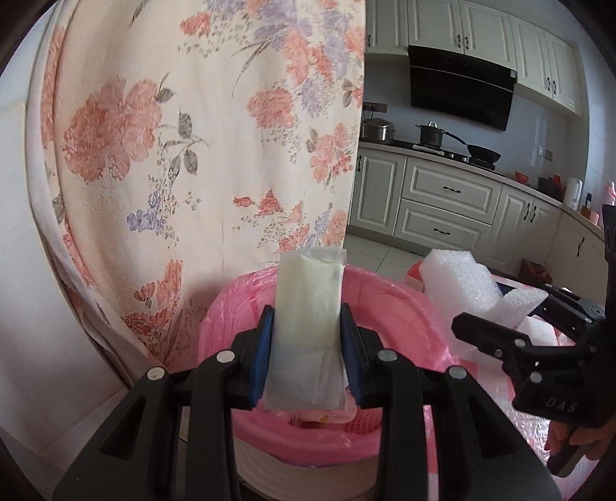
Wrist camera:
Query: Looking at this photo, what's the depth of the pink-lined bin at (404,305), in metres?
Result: 0.260 metres or so.
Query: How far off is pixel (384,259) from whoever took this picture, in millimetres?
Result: It's 1714 millimetres away.
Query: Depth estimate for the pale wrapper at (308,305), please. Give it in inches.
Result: It's roughly 4.6 inches from the lens.
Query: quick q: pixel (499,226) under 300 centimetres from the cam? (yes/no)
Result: yes
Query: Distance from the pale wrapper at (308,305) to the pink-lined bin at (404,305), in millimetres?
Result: It comes to 187 millimetres.
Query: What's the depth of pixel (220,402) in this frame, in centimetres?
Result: It's roughly 5.6 centimetres from the lens.
